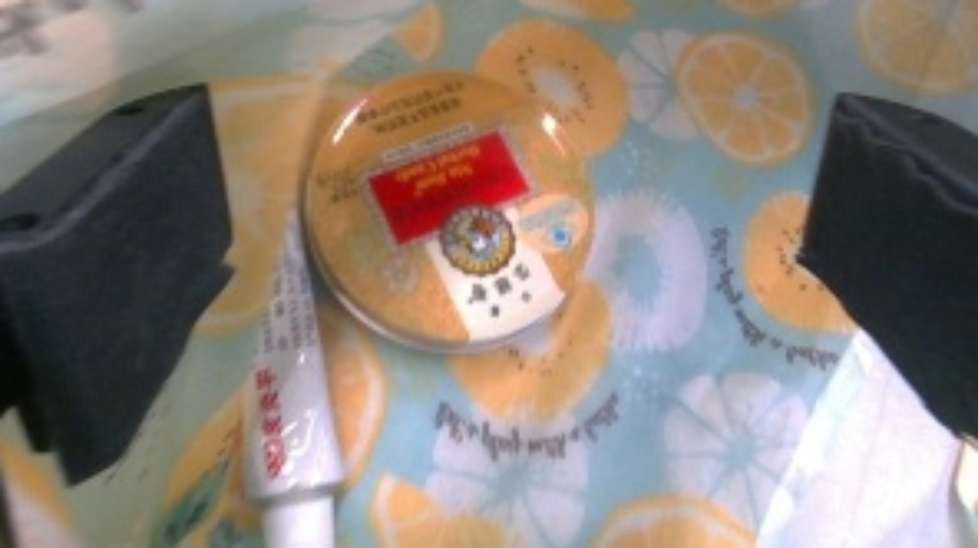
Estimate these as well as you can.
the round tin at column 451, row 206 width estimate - 67 millimetres
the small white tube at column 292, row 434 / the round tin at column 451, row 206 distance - 62 millimetres
